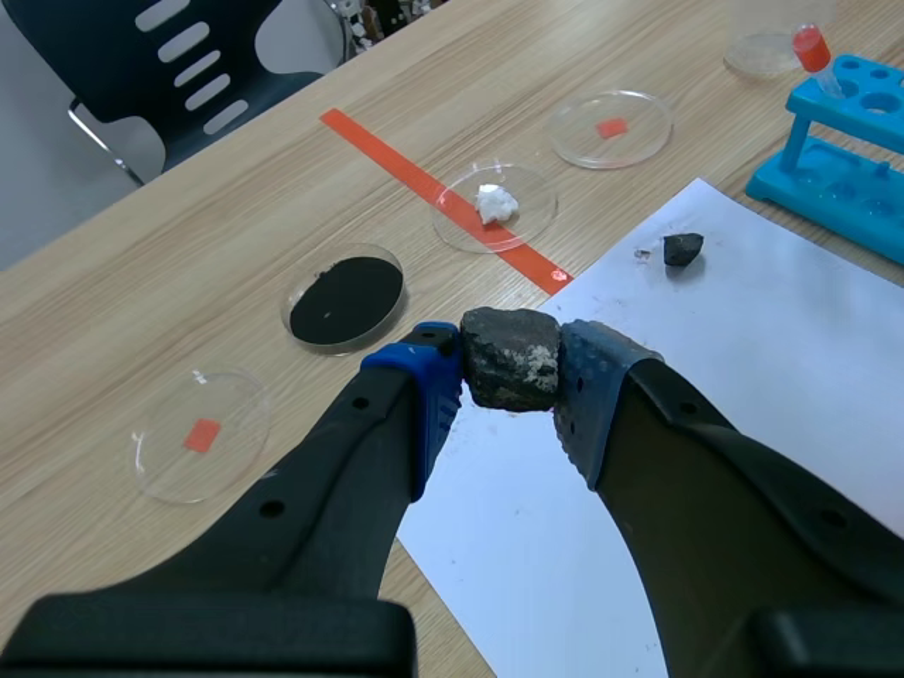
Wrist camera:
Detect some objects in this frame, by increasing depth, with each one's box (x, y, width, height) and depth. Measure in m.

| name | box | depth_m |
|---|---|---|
| red capped tube | [792, 24, 53, 75] | 0.262 |
| white paper sheet | [400, 179, 504, 499] | 0.299 |
| blue test tube rack | [746, 55, 158, 209] | 0.330 |
| red tape strip | [184, 418, 38, 35] | 0.348 |
| clear petri dish | [133, 369, 137, 134] | 0.349 |
| red tape strip | [321, 109, 252, 186] | 0.363 |
| black powder | [290, 257, 113, 89] | 0.383 |
| clear petri dish | [281, 244, 126, 112] | 0.384 |
| white chunk | [476, 184, 42, 42] | 0.390 |
| clear petri dish | [432, 160, 126, 93] | 0.405 |
| clear petri dish | [548, 90, 124, 80] | 0.430 |
| black chair | [3, 0, 318, 185] | 1.030 |

